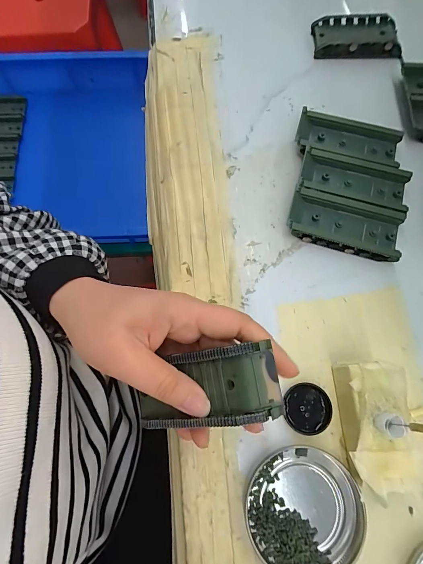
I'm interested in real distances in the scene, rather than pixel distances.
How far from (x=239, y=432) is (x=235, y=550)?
73mm

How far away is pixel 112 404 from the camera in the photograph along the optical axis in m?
0.327

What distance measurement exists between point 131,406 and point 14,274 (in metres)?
0.216

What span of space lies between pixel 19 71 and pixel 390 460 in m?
0.781

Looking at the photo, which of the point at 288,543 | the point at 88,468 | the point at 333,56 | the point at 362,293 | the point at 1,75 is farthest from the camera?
the point at 1,75

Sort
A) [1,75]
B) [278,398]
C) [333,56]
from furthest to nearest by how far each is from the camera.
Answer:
1. [1,75]
2. [333,56]
3. [278,398]

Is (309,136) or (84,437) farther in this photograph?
(309,136)

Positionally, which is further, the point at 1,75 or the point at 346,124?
the point at 1,75

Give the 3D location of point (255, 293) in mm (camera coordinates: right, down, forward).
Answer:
(38, 10, 263)

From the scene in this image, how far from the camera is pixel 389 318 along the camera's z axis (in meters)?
0.256

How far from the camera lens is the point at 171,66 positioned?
0.339 metres

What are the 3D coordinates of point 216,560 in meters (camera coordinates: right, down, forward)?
(0.003, 0.188, 0.208)

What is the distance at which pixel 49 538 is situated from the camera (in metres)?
0.168

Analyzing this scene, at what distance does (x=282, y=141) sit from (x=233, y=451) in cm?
28.5

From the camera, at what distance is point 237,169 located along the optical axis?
30.0cm

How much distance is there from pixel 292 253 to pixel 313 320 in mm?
62

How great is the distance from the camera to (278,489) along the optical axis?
8.65 inches

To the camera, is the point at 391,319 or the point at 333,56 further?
the point at 333,56

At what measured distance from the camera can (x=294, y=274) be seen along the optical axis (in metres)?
0.267

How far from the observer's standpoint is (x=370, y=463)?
0.195 meters

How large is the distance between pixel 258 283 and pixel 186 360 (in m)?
0.107

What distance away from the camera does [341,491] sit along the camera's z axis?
0.218 meters

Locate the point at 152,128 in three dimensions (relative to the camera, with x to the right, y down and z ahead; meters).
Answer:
(-0.061, -0.158, 0.317)
